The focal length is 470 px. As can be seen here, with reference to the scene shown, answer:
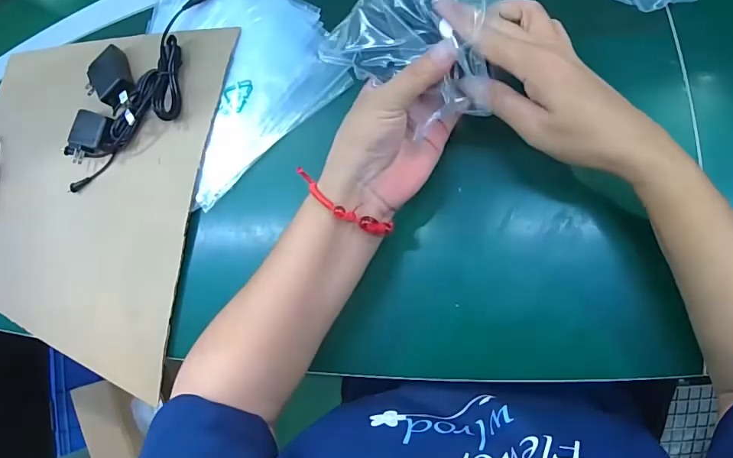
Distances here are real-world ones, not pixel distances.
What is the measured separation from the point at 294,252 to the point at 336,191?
0.05 meters

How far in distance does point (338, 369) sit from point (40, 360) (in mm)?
1127

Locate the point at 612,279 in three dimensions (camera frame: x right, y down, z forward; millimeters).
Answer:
(188, 35, 322)

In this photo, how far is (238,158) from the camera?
16.23 inches

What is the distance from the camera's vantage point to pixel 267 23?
0.42 m

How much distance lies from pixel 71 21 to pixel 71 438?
120.5cm

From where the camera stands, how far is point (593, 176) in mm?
337

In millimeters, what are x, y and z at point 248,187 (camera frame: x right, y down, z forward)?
(-105, -38, 411)

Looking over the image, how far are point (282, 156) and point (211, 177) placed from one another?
0.07m

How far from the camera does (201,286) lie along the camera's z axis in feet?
1.37

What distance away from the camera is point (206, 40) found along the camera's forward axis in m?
0.43

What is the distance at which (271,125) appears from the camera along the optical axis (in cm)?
40.8

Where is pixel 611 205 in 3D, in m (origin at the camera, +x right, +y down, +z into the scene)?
(0.191, -0.021, 0.331)

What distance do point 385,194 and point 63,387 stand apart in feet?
4.22

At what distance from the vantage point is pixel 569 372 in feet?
1.04

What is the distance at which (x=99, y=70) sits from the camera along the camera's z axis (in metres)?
0.45

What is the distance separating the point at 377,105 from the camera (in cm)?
28.9
